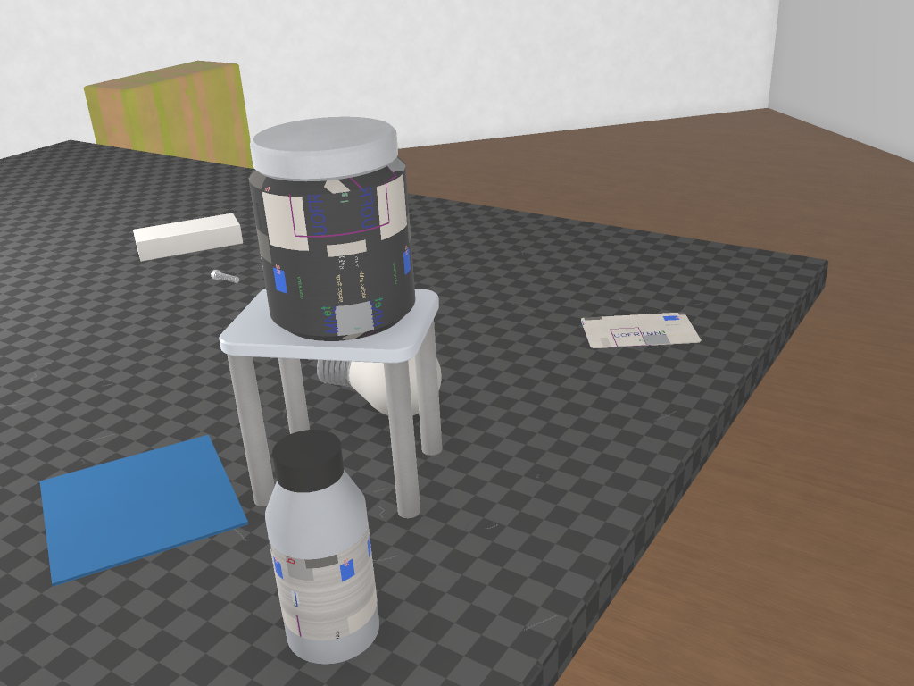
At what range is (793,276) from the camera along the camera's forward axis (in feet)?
2.608

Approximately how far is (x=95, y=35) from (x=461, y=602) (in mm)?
3649

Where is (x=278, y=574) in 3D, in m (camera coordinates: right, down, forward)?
(-0.081, 0.105, 0.407)

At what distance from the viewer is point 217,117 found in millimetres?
2180

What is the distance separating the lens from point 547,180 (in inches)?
137.27

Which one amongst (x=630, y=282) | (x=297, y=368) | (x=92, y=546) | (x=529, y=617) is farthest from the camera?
(x=630, y=282)

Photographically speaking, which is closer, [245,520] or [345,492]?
[345,492]

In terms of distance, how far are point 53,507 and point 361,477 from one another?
0.185 meters

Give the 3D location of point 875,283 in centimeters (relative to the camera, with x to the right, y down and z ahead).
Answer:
(116.3, -16.5, 248.7)

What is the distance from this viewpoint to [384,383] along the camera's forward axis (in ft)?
1.911

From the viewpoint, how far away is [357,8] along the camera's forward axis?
372.5 cm

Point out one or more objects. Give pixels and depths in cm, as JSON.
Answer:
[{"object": "block", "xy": [187, 237], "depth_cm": 91.3}, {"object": "jar", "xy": [333, 226], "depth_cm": 44.2}]

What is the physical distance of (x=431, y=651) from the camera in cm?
42.5

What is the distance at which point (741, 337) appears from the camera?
69.6 centimetres

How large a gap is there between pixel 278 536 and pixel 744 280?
21.26 inches

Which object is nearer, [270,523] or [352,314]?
[270,523]

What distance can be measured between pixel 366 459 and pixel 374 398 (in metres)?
0.043

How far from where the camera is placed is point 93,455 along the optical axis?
0.589 meters
